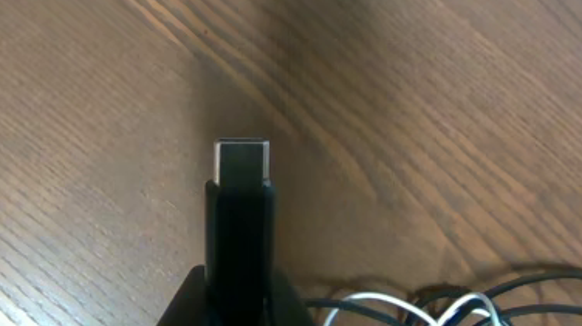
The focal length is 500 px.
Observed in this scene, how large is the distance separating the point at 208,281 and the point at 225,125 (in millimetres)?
216

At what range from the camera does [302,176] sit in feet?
1.00

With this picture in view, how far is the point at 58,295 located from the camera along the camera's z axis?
0.26 meters

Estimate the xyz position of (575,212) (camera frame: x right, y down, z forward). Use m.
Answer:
(0.188, 0.032, 0.357)

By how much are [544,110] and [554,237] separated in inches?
3.36

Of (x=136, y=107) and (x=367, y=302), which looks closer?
(x=136, y=107)

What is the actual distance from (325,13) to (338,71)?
0.130 feet

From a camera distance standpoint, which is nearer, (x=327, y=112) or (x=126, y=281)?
(x=126, y=281)

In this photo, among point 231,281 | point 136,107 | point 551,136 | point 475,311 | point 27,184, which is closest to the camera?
point 231,281

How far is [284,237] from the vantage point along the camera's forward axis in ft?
0.97

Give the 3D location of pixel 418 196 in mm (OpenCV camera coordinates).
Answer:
(78, 20, 324)

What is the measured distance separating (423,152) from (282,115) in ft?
0.31

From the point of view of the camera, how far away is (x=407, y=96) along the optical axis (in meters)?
0.33

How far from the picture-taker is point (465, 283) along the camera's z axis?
0.33 meters

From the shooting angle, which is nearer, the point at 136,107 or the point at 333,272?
the point at 136,107

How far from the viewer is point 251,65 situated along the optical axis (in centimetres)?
30.2

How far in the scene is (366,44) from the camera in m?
0.33

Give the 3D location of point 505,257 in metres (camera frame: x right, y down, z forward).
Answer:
(0.134, 0.059, 0.337)

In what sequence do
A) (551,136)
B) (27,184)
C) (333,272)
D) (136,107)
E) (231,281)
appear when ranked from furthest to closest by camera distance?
(551,136) → (333,272) → (136,107) → (27,184) → (231,281)

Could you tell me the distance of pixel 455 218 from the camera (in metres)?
0.33

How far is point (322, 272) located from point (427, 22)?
18.0cm

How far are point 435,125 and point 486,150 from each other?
39 millimetres

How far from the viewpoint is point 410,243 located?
319 mm
